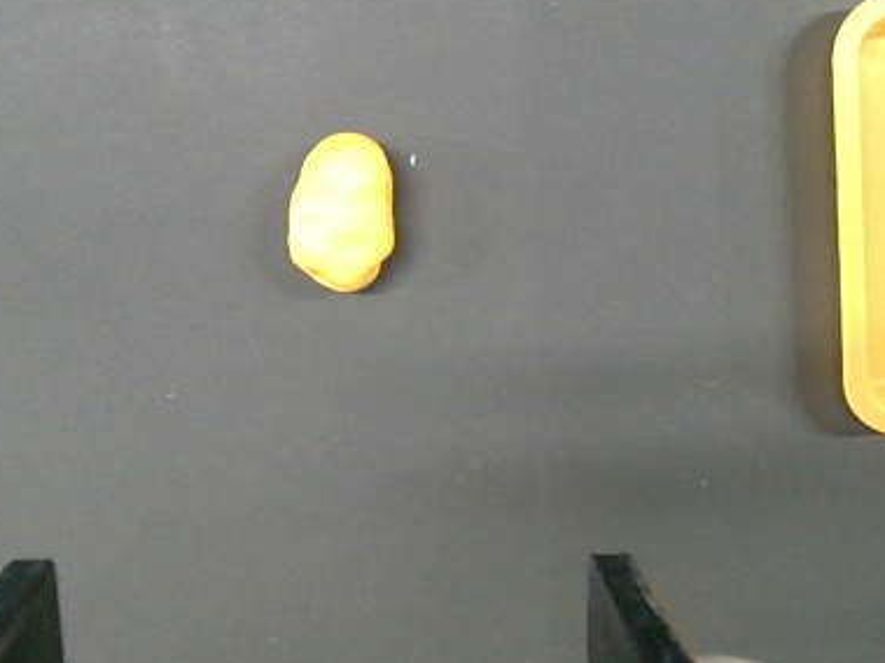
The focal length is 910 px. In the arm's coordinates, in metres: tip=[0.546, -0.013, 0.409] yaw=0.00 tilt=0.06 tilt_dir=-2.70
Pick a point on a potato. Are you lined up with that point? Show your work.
Potato: at (342, 208)
Spot straight below the gripper: (403, 297)
Error right in the picture: about -0.033 m
Error up in the picture: about 0.059 m
Picture right, in the arm's axes = (cos(yaw), sin(yaw)) = (cos(0.00), sin(0.00)) = (1.000, 0.000)
Picture up, in the arm's axes = (-sin(yaw), cos(yaw)) = (0.000, 1.000)
Move = error right * picture right + error up * picture up = -0.033 * (1.000, 0.000) + 0.059 * (0.000, 1.000) = (-0.033, 0.059) m
New position = tip + move = (0.546, -0.013) + (-0.033, 0.059) = (0.513, 0.046) m
Length of the move = sqrt((-0.033)^2 + 0.059^2) = 0.068 m
Lined up (within 0.02 m)? 0.068 >= 0.02, so no
